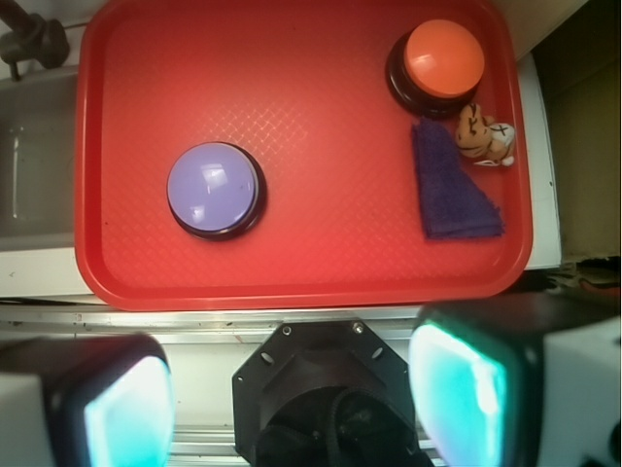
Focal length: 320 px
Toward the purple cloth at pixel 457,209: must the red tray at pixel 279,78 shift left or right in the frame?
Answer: Right.
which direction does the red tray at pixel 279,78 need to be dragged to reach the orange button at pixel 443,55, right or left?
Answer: Right.
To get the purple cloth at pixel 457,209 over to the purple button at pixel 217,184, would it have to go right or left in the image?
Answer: Left.
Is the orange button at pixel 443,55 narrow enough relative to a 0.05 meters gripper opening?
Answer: No.
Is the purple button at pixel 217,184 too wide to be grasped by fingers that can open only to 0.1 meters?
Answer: No.
